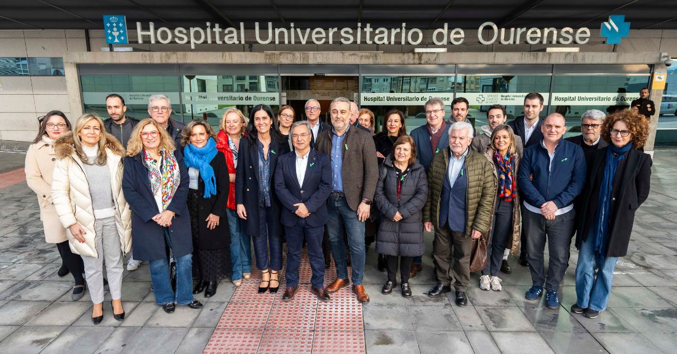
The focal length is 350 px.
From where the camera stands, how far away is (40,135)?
11.9 feet

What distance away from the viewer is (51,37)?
1209cm

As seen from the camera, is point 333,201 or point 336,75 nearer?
point 333,201

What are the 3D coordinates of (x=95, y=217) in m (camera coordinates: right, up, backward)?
(-2.21, -0.37, -3.16)

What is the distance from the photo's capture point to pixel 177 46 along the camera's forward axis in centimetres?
1166

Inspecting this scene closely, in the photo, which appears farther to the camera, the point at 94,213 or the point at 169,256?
the point at 169,256

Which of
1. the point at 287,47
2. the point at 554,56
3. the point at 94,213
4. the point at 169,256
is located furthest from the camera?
the point at 287,47

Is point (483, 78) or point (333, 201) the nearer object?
point (333, 201)

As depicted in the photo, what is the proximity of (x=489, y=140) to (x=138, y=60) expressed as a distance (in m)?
9.20

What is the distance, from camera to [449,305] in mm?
3605

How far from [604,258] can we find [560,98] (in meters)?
7.89

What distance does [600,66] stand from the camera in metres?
9.39

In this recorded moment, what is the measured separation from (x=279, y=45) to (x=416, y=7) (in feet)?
15.4

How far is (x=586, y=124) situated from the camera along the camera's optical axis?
3619mm

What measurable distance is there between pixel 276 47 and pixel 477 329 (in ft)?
35.6

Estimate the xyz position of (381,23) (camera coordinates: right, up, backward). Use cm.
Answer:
(139, 497, -1129)

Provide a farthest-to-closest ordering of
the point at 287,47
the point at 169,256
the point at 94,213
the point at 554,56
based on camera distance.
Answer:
1. the point at 287,47
2. the point at 554,56
3. the point at 169,256
4. the point at 94,213

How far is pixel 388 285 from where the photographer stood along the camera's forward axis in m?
3.85

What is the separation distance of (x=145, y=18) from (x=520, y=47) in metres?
12.1

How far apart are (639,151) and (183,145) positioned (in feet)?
14.4

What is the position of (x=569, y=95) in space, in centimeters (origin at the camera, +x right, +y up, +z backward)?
(639, 226, -963)

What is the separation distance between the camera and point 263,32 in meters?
11.6

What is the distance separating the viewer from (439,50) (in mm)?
9070
